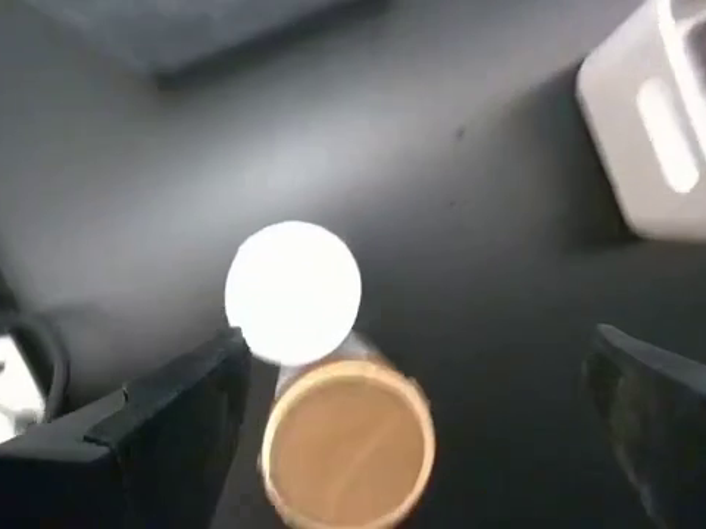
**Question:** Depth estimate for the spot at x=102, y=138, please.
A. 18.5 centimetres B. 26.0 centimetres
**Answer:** B.

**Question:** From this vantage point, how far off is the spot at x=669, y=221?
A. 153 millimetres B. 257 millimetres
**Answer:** B.

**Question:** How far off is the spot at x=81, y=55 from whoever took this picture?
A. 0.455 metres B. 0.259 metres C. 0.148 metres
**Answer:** B.

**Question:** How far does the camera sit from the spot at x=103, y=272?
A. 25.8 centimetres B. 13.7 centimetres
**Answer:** A.

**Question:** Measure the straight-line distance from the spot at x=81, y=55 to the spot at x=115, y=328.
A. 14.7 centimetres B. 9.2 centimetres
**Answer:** A.

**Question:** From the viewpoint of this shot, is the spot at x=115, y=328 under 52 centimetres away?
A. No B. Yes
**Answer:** B.

